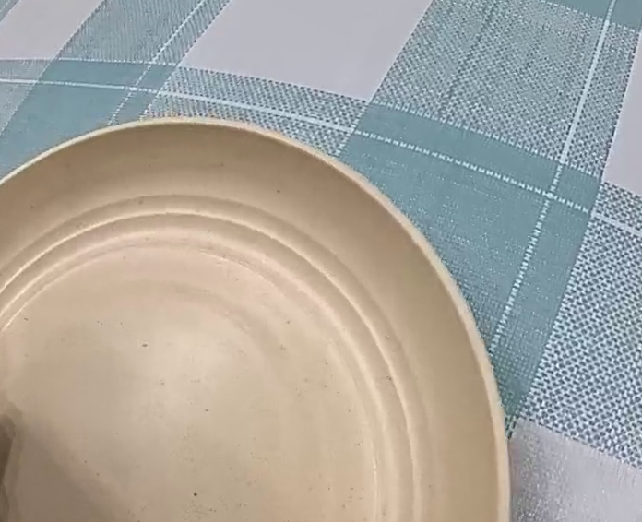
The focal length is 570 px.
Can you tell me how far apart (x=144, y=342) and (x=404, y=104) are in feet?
0.344

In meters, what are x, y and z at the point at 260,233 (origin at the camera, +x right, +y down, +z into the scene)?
(-0.016, -0.008, 0.151)

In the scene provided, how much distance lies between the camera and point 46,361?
6.18 inches

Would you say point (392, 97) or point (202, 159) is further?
point (392, 97)

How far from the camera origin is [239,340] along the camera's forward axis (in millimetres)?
145

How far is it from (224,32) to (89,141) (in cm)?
7.7

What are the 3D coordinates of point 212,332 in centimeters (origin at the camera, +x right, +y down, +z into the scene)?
(-2.9, 1.8, 14.7)

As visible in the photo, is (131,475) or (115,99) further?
(115,99)

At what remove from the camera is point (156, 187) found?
16.0cm

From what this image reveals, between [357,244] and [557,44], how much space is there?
111mm

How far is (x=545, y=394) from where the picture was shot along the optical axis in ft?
0.424

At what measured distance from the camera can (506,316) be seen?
13.9 cm

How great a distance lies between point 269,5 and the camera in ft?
0.680

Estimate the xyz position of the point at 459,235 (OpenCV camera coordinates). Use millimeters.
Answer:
(37, -8, 151)

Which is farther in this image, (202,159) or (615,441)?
(202,159)

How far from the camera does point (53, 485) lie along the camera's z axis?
0.460 feet

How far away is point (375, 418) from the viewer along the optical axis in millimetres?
127

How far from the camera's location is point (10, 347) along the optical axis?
162 millimetres

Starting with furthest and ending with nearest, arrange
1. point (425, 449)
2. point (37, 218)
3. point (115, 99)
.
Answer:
point (115, 99) → point (37, 218) → point (425, 449)

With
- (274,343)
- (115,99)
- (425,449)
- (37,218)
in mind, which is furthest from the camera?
(115,99)

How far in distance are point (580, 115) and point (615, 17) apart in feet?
0.190

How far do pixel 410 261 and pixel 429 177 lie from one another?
0.145 feet

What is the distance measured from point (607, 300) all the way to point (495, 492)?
0.067 metres
